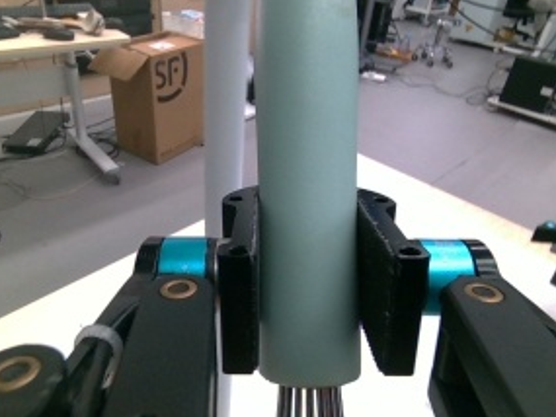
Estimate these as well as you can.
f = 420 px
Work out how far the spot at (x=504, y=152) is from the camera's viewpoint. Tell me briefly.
From the lens, the spot at (x=504, y=152) is about 2.620 metres away.
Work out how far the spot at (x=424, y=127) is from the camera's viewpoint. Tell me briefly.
From the lens, the spot at (x=424, y=127) is about 2.822 metres away.
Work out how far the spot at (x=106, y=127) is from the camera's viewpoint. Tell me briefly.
From the lens, the spot at (x=106, y=127) is about 2.311 metres away.
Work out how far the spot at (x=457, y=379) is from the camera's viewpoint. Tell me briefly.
From the lens, the spot at (x=457, y=379) is about 0.073 metres away.
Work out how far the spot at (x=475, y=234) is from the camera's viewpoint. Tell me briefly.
From the lens, the spot at (x=475, y=234) is about 0.765 metres away.
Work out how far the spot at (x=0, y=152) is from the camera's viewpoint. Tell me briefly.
From the lens, the spot at (x=0, y=152) is about 1.966 metres away.
